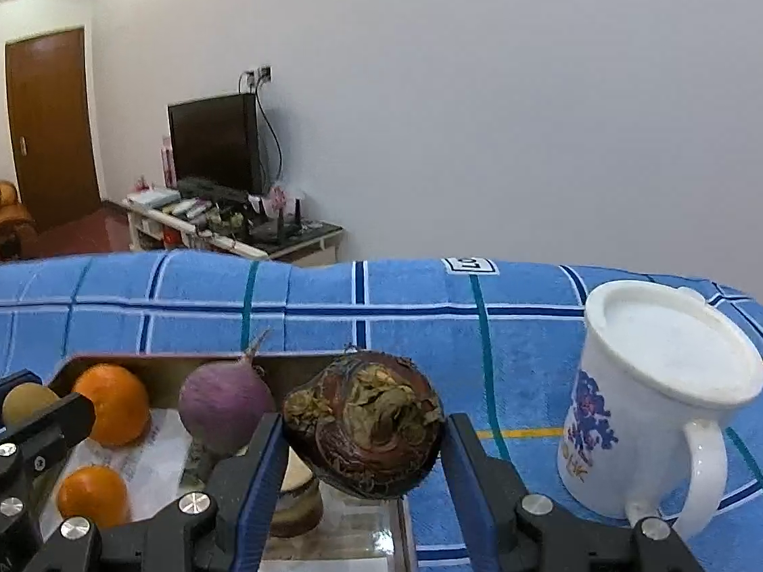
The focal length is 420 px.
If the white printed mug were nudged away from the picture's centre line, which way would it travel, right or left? right
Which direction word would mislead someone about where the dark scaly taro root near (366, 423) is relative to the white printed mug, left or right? right
